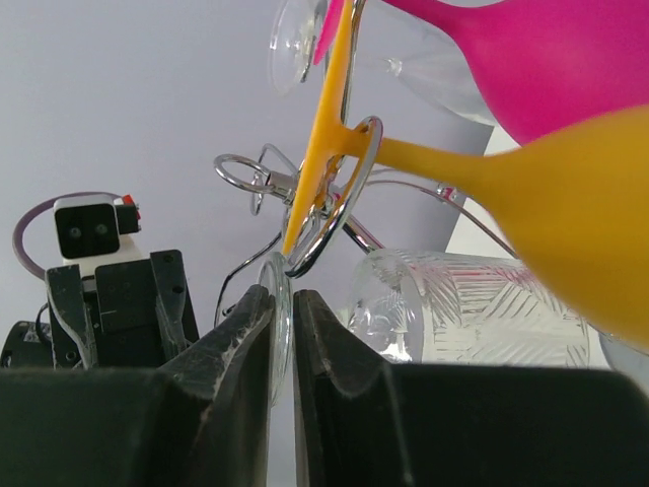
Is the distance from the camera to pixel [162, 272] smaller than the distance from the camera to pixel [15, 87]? Yes.
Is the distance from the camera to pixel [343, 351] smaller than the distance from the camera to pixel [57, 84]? Yes.
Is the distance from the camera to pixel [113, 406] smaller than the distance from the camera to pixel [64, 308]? Yes.
